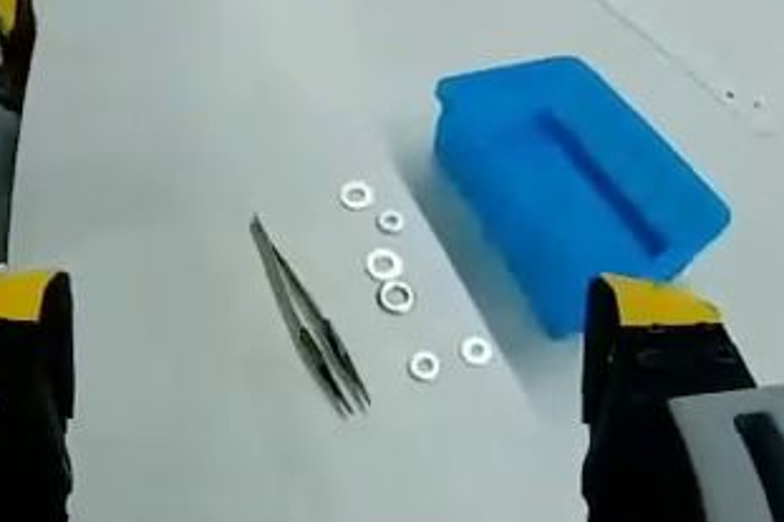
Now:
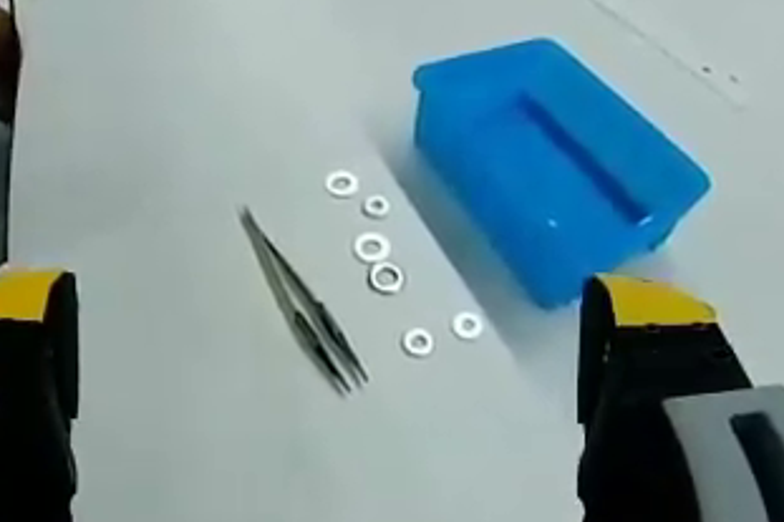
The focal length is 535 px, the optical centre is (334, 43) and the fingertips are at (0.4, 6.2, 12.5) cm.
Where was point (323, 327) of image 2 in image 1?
[329, 345]
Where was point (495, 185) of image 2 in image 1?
[514, 206]
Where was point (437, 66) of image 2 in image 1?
[461, 79]
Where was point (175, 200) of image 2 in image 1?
[184, 203]
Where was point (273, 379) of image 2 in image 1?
[276, 395]
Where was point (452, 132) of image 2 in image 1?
[473, 148]
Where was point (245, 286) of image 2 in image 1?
[252, 297]
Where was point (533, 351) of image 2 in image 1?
[541, 381]
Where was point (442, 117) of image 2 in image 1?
[463, 132]
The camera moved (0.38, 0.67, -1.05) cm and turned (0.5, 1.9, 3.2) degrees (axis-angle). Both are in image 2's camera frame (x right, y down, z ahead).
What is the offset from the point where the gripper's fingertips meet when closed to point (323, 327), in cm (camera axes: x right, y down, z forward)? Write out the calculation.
Match in image 1: (329, 345)
Lens distortion: too large to triangulate
Depth by eye: about 23.4 cm
Right of the camera: about -0.5 cm
Down from the camera: about 13.8 cm
From the fingertips = (right, down, depth) - fingertips = (-0.5, 13.8, 23.4) - (0.4, 6.2, 12.5) = (-0.9, 7.6, 10.9) cm
Is that point where the fingertips would close? no
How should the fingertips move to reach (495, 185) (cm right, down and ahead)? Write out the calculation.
Match in image 1: (514, 206)
Lens distortion: too large to triangulate
Depth by eye: about 26.9 cm
Right of the camera: about 8.6 cm
Down from the camera: about 7.6 cm
From the fingertips = (right, down, depth) - fingertips = (8.6, 7.6, 26.9) - (0.4, 6.2, 12.5) = (8.2, 1.4, 14.4) cm
Is that point where the fingertips would close? no
